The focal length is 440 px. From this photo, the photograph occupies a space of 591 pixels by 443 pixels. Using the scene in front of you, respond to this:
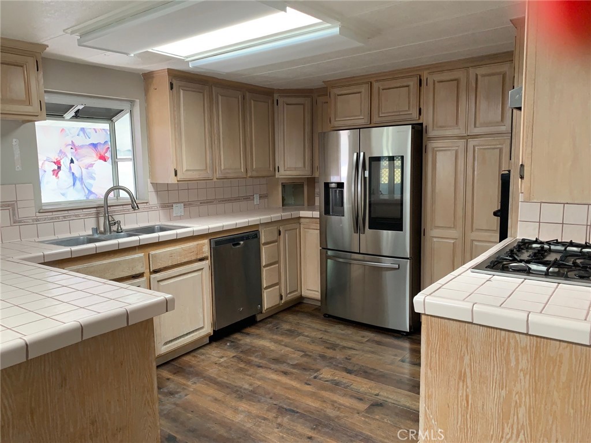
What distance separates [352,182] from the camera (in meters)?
3.58

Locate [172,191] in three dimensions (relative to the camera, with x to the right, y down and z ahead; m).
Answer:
(-1.05, -0.26, 3.72)

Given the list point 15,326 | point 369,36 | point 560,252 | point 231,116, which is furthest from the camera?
point 231,116

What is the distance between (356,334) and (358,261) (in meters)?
0.60

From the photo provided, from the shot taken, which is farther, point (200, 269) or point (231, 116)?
point (231, 116)

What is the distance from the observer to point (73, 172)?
3.21m

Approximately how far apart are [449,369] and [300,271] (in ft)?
9.45

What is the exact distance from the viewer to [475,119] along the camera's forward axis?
10.7ft

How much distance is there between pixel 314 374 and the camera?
2859mm

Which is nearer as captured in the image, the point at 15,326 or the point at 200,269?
the point at 15,326

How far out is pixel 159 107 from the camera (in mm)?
3416

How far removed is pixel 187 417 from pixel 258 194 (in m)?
2.62

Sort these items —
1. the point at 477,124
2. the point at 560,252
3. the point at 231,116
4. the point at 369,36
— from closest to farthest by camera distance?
the point at 560,252 → the point at 369,36 → the point at 477,124 → the point at 231,116

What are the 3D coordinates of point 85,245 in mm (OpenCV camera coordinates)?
(-1234, 140, 2564)

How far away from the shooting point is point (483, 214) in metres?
3.29

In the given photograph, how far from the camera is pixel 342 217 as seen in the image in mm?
3693

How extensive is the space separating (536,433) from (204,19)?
80.9 inches

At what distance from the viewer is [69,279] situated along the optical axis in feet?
5.72

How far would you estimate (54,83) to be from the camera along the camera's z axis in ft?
9.73

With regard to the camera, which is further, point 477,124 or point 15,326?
point 477,124

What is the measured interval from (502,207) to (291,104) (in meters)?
2.41

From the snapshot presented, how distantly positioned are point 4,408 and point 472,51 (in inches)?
127

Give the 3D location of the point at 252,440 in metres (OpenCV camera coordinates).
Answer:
(-0.22, 1.10, 2.19)
